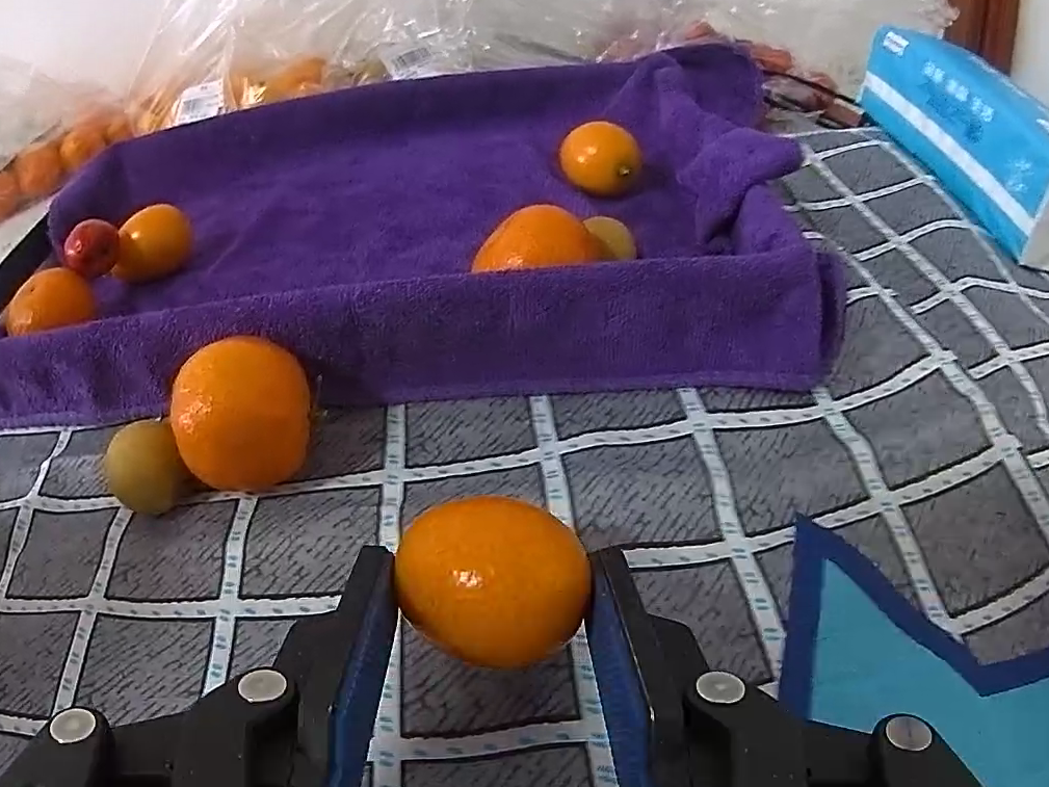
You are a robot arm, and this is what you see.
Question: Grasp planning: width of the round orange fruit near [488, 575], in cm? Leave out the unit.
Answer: 3.4

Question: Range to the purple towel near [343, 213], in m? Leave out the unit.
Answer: 0.273

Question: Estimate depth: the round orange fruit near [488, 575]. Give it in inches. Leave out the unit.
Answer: 4.0

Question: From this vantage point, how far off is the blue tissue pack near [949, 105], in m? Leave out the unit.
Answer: 0.223

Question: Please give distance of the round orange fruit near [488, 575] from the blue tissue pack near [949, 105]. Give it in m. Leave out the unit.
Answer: 0.303

